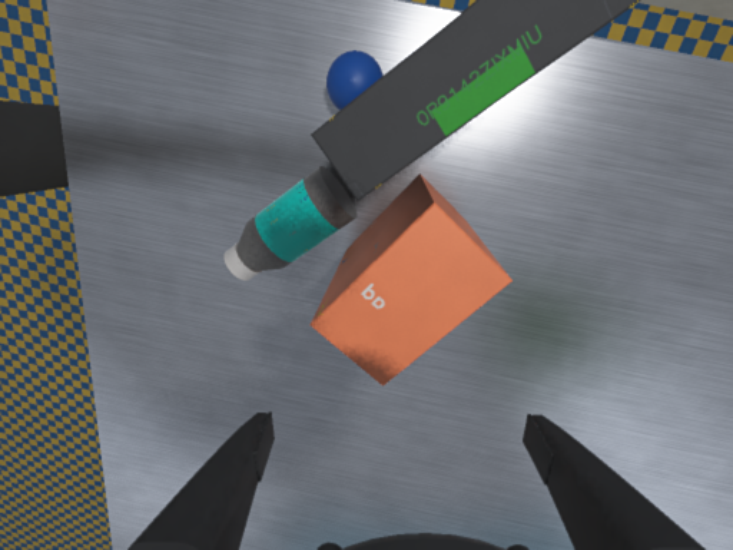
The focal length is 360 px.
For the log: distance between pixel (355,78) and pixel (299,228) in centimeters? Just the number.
10.5
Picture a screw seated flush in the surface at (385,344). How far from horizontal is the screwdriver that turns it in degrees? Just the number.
90
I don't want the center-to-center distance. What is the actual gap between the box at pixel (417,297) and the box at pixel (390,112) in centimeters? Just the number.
2.1
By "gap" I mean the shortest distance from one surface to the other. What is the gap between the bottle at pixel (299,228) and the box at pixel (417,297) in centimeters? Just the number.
1.3
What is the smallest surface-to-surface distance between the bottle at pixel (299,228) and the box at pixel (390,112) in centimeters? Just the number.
3.2
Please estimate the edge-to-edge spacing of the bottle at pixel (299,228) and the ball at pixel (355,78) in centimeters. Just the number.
4.0
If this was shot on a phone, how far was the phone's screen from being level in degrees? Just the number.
22
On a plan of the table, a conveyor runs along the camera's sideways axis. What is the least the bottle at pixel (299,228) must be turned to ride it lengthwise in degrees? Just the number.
35
